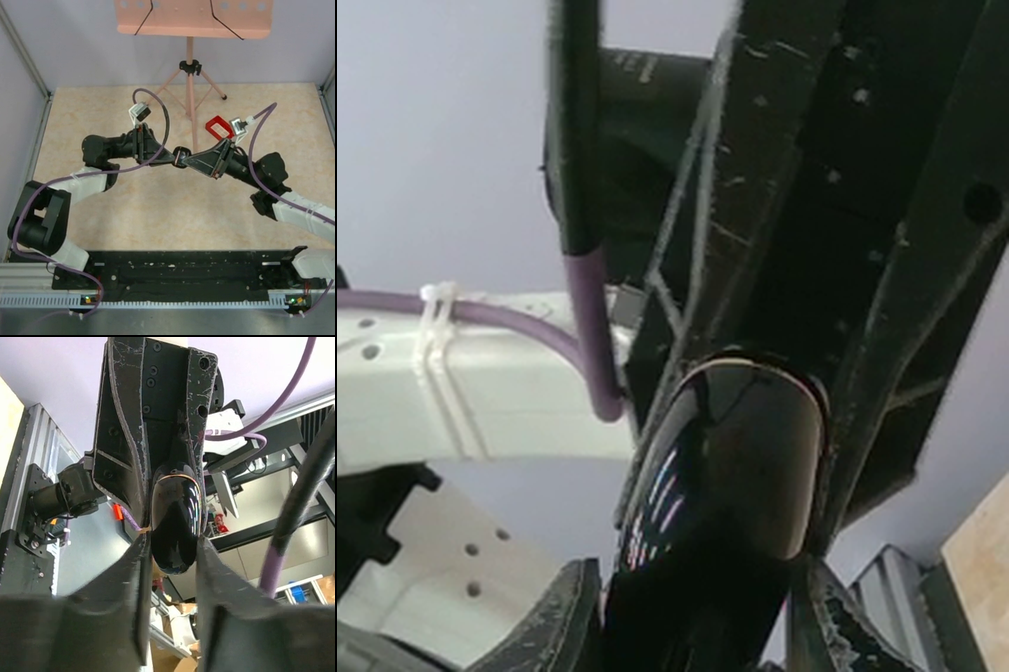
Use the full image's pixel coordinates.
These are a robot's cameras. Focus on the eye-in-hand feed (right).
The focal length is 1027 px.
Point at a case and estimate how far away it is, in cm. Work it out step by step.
Pixel: (710, 527)
Endpoints: (628, 517), (785, 574)
Size in pixels = sqrt((785 - 628)^2 + (574 - 517)^2) = 167 px
Real size: about 2.1 cm
Distance = focal length * real size / size in pixels = 1027 * 2.1 / 167 = 12.9 cm
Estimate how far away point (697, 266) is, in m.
0.181
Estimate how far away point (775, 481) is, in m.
0.127
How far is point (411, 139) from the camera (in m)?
0.708
